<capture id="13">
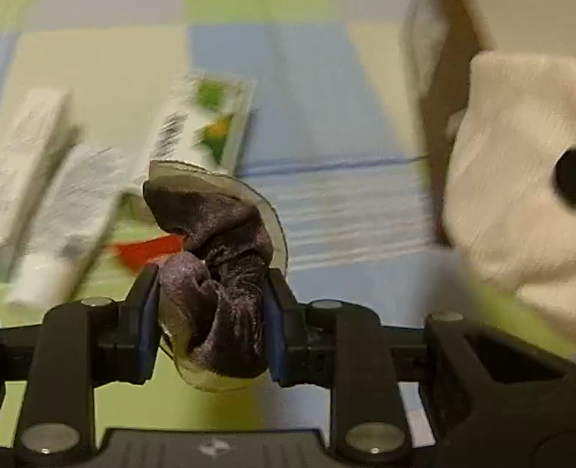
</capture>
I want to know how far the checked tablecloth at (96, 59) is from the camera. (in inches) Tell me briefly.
I'd say 16.0 inches.
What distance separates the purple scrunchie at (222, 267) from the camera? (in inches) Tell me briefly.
Maybe 5.9 inches.
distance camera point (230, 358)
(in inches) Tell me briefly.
Roughly 5.2 inches from the viewpoint.
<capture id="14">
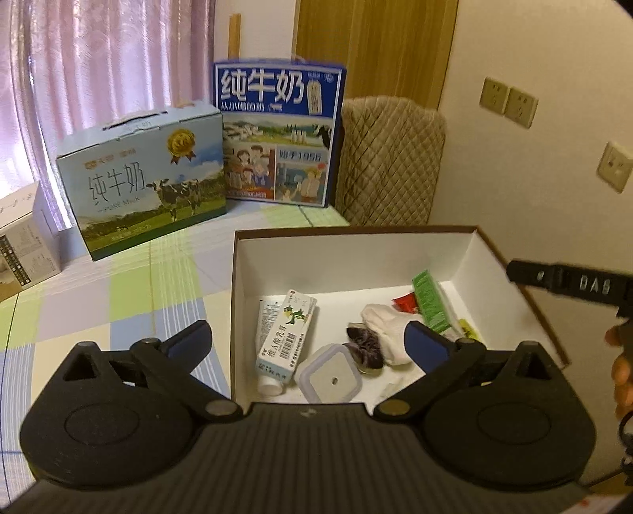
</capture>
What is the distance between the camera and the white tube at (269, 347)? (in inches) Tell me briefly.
11.5 inches or so.
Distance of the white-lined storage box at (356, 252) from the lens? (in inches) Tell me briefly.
15.1 inches, roughly.
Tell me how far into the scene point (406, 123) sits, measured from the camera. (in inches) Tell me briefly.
27.6 inches.
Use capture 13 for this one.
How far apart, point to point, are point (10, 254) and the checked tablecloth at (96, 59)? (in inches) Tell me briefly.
Straight line: 8.1 inches.
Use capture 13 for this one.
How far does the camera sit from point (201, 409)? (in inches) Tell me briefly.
Approximately 10.4 inches.
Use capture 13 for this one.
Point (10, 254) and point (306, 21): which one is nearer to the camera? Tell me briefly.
Point (10, 254) is nearer.
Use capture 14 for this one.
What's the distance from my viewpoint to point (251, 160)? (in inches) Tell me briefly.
Its depth is about 20.9 inches.
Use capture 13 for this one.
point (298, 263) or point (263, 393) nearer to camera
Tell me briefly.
Point (263, 393), by the look of it.
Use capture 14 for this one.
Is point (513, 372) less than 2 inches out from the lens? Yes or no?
no
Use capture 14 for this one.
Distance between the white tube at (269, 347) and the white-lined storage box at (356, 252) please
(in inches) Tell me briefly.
Roughly 6.6 inches in a straight line.
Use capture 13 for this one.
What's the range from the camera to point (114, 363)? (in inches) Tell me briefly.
About 4.0 inches.
